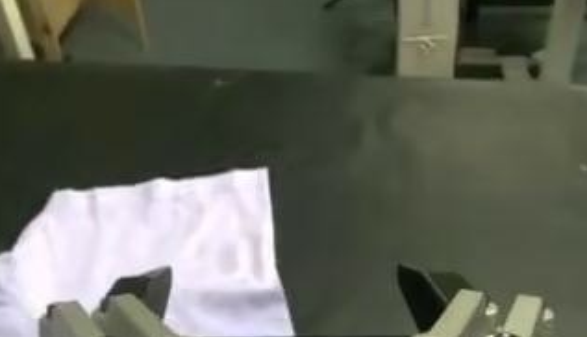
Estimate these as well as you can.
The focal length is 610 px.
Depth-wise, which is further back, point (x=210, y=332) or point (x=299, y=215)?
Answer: point (x=299, y=215)
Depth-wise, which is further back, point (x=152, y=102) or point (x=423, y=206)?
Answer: point (x=152, y=102)
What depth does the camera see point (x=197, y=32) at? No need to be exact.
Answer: about 235 centimeters
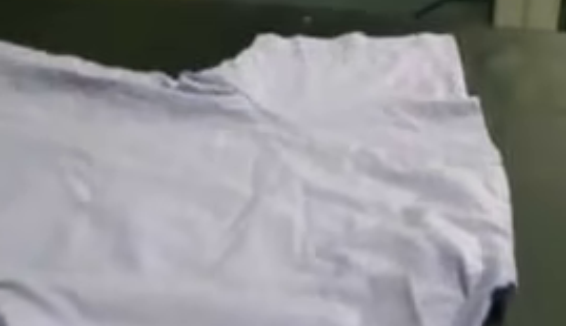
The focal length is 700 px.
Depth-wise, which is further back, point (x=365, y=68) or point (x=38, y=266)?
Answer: point (x=365, y=68)
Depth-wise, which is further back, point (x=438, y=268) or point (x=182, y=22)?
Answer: point (x=182, y=22)
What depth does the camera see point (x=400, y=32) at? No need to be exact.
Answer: about 54 centimeters
